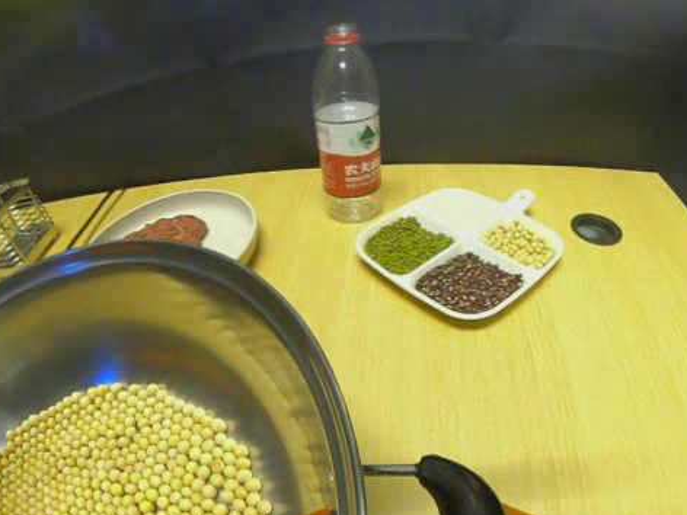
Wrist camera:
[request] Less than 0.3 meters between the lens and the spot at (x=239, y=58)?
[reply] no
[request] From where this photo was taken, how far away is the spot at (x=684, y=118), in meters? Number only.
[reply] 0.462
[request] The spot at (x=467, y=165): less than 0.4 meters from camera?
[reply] no
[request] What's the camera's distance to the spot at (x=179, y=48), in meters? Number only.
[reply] 0.512
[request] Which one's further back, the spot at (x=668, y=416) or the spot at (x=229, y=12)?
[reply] spot at (x=229, y=12)
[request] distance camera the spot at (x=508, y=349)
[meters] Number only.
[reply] 0.325
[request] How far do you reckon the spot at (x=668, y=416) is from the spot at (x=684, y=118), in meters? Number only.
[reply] 0.452
